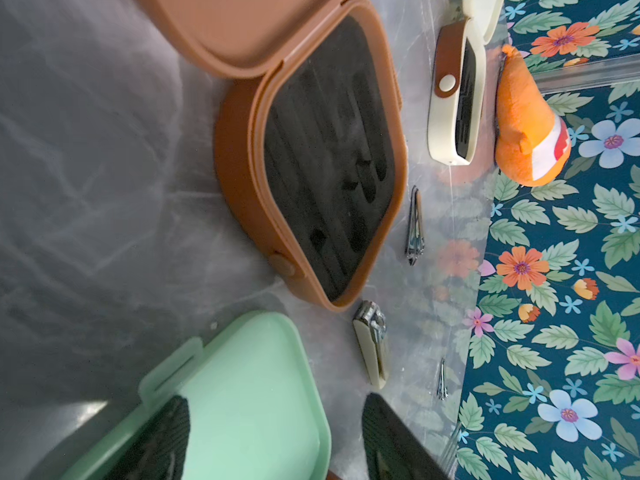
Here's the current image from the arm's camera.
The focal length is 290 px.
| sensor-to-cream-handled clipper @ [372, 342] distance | 8.1 inches |
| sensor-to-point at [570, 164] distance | 26.0 inches |
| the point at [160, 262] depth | 3.3 inches |
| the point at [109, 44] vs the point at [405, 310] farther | the point at [405, 310] |
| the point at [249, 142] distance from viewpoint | 3.3 inches |
